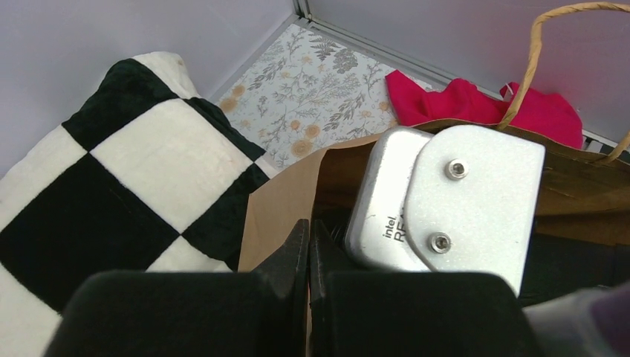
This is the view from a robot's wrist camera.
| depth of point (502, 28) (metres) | 0.515 |
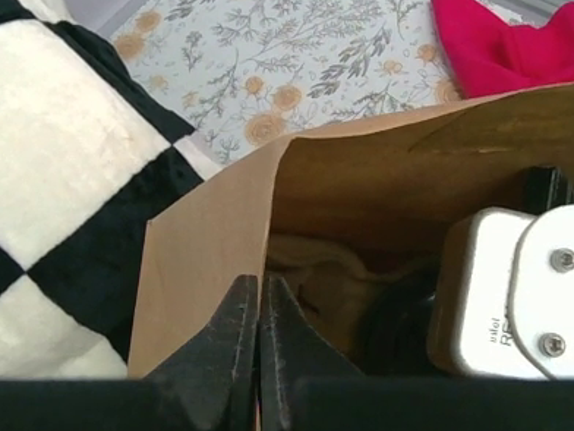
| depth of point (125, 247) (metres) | 0.453 |
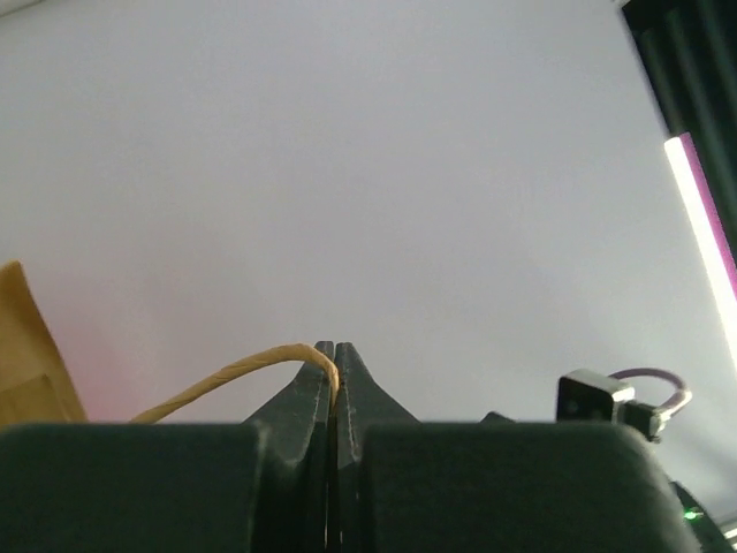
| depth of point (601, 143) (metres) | 0.710 |
